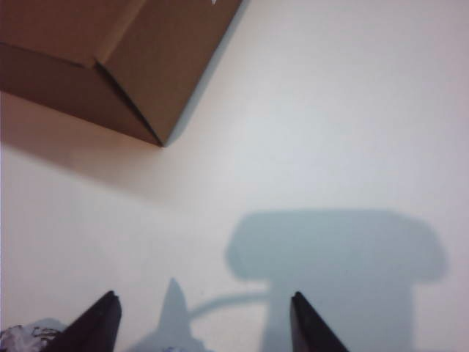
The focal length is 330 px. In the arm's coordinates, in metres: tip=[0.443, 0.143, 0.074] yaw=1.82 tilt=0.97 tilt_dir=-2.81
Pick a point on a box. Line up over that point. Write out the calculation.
Box: pixel (119, 65)
Spot straight below the gripper: (228, 309)
Gap right in the image ~ -0.031 m
Gap up in the image ~ 0.074 m
Image right, in the arm's axes = (cos(yaw), sin(yaw)) = (cos(1.82), sin(1.82)) = (-0.247, 0.969)
Image up, in the arm's axes = (-sin(yaw), cos(yaw)) = (-0.969, -0.247)
Move = gap right * image right + gap up * image up = -0.031 * (-0.247, 0.969) + 0.074 * (-0.969, -0.247) = (-0.064, -0.048) m
Goal = tip + move = (0.443, 0.143) + (-0.064, -0.048) = (0.379, 0.095) m
Distance to move = sqrt((-0.064)**2 + (-0.048)**2) = 0.080 m
Lined up already (within 0.02 m)? 0.080 >= 0.02, so no
